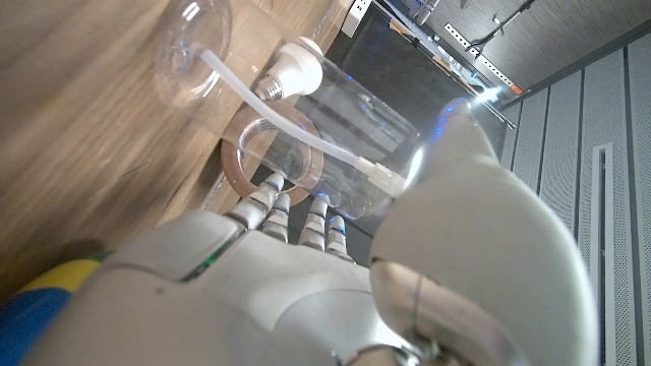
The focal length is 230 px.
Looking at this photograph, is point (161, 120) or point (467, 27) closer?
point (161, 120)

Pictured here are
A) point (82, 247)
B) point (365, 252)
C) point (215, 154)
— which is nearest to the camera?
point (82, 247)

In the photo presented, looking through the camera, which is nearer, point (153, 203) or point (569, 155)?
point (153, 203)

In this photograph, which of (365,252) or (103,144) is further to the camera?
(365,252)

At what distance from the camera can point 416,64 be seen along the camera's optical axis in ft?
3.068

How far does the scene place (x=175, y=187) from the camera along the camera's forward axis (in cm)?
19.5

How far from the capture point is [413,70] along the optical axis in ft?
3.023

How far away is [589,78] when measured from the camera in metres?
1.619

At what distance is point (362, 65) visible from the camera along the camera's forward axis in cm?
82.8

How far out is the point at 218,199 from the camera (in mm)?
369

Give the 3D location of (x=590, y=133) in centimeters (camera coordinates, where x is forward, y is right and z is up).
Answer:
(144.2, 165.2, 33.6)

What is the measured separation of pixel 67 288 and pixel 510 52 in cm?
252.7

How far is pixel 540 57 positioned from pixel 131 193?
2.562 m

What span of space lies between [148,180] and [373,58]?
0.887 meters

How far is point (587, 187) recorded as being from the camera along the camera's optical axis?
1.325 meters

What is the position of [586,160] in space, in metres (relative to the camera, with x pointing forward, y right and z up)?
(1.394, 1.572, 0.176)

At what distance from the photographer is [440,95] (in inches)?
37.40

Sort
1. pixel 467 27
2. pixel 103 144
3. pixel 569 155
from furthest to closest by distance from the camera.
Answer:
1. pixel 467 27
2. pixel 569 155
3. pixel 103 144

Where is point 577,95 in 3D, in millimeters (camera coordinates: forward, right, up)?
(1636, 1780, 638)

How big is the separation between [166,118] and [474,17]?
230.3 centimetres

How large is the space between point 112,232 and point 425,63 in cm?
111.1

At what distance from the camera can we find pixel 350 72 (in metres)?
0.800

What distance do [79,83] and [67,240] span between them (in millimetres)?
77
